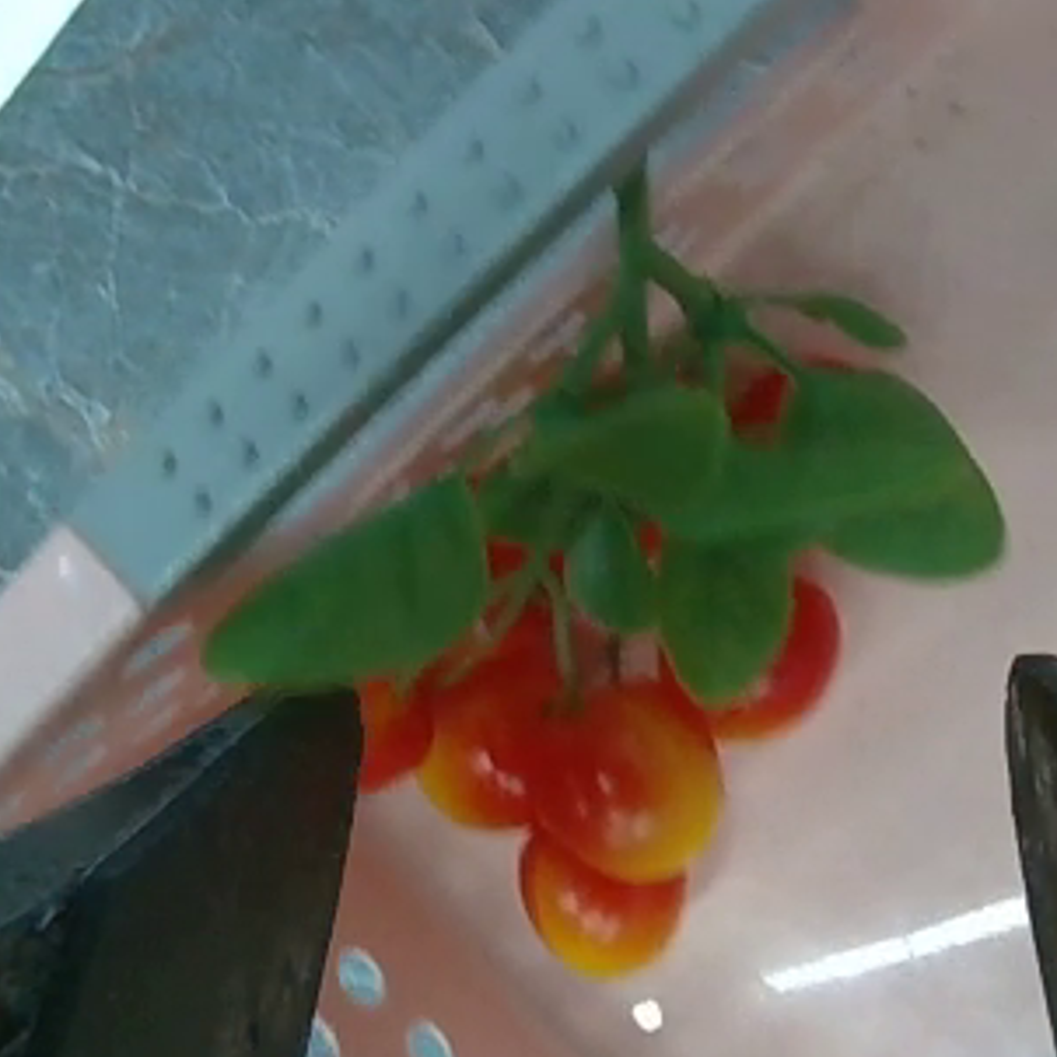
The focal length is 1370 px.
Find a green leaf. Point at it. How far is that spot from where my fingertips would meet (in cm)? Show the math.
Where the fingertips would meet: at (675, 689), depth ~ 14.9 cm
Green leaf: at (390, 586), depth ~ 13.0 cm
Forward = object depth - fingertip depth = 13.0 - 14.9 = -1.9 cm
Right of the fingertips ~ -2.7 cm
Down from the fingertips ~ -1.2 cm
Distance = sqrt(forward**2 + right**2 + down**2) = sqrt((-1.9)**2 + (-2.7)**2 + (-1.2)**2) = 3.5 cm
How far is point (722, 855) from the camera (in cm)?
20.4
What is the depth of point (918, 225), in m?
0.179
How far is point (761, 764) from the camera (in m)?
0.200
